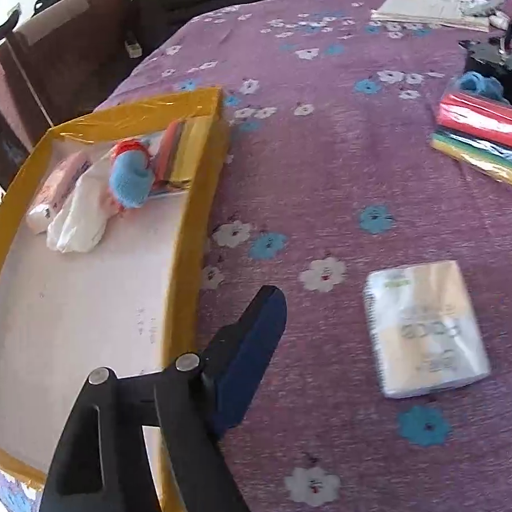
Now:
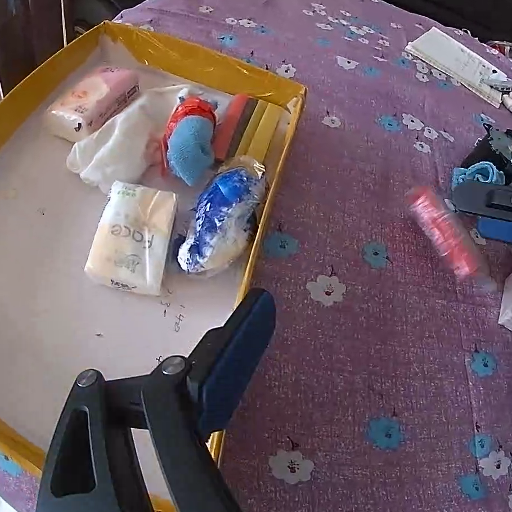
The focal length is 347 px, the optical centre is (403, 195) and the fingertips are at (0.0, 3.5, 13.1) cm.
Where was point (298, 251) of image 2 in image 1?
[286, 244]
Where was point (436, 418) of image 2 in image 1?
[492, 390]
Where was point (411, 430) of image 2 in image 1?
[459, 414]
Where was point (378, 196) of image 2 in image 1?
[367, 159]
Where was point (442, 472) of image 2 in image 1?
out of view
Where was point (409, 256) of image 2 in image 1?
[417, 207]
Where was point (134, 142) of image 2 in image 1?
[87, 200]
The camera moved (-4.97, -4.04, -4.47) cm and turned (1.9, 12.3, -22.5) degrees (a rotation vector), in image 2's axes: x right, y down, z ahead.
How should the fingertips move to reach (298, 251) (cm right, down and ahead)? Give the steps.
Same point in image 1: (286, 244)
Lens distortion: small
Without the rotation = (286, 244) rotated by (-1.9, -12.3, 22.5) degrees = (182, 192)
Disparity in x = 182 − 298 = -116 px
Pixels from centre = 182 − 403 = -221 px
Depth = (focal length × move right − pixels from centre × move ahead) ÷ disparity = (347 × (-4.97) − (-221) × (-4.47)) ÷ (-116) = (-1724.59 − 987.87) ÷ (-116) = -2712.46 ÷ (-116) = 23.4 cm
Right of the camera ≈ -7.4 cm
Down from the camera ≈ 3.9 cm
Offset = (right, down, depth) − fingertips = (-7.4, 3.9, 23.4) − (0.0, 3.5, 13.1) = (-7.4, 0.4, 10.3) cm
Would closing now pinch that exact spot? no
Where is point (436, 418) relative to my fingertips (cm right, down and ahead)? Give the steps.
Same point in image 1: (492, 390)
Lens distortion: large, but it mostly cancels out here
Without the rotation = (492, 390) rotated by (-1.9, -12.3, 22.5) degrees = (335, 409)
Disparity in x = 335 − 436 = -101 px
Pixels from centre = 335 − 403 = -68 px
Depth = (focal length × move right − pixels from centre × move ahead) ÷ disparity = (347 × (-4.97) − (-68) × (-4.47)) ÷ (-101) = (-1724.59 − 303.96) ÷ (-101) = -2028.55 ÷ (-101) = 20.1 cm
Right of the camera ≈ 2.3 cm
Down from the camera ≈ 15.2 cm
Offset = (right, down, depth) − fingertips = (2.3, 15.2, 20.1) − (0.0, 3.5, 13.1) = (2.3, 11.7, 7.0) cm
Would closing now pinch that exact spot? no
